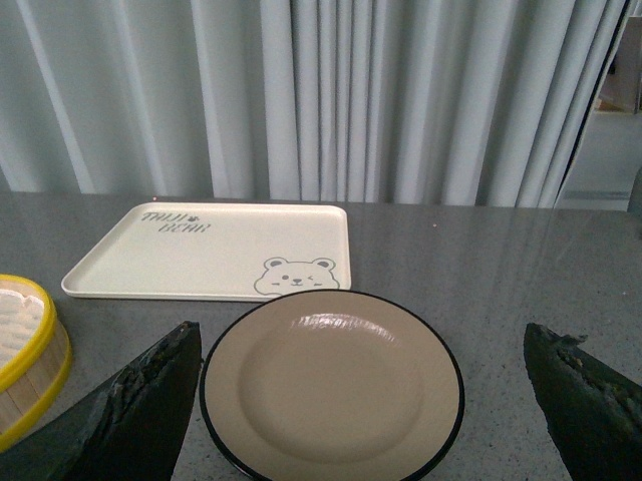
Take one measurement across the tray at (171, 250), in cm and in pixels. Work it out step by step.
Real size ≈ 37.8 cm
Edges: (91, 250), (348, 254)
Size in the image = √((348 - 91)² + (254 - 250)²) = 257 px
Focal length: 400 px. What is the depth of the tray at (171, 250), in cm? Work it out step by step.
Depth = focal length · real size / size in the image = 400 · 37.8 / 257 = 58.8 cm
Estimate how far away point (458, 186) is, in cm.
73.6
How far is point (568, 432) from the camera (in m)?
0.084
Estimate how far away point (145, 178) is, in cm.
78.9
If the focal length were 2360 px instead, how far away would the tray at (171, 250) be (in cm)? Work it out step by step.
Depth = focal length · real size / size in the image = 2360 · 37.8 / 257 = 347.1 cm
